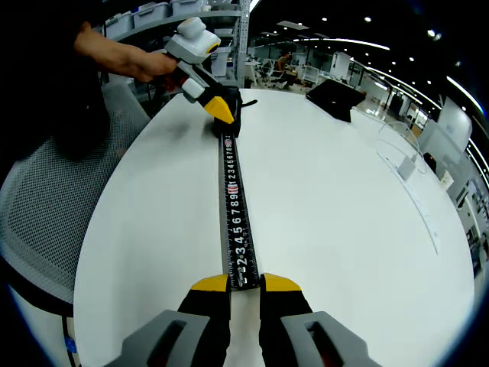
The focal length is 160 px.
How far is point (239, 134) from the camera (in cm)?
28.1
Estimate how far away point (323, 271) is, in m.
0.133
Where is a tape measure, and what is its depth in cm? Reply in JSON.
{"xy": [243, 273], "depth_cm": 11.3}
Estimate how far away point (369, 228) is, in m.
0.167
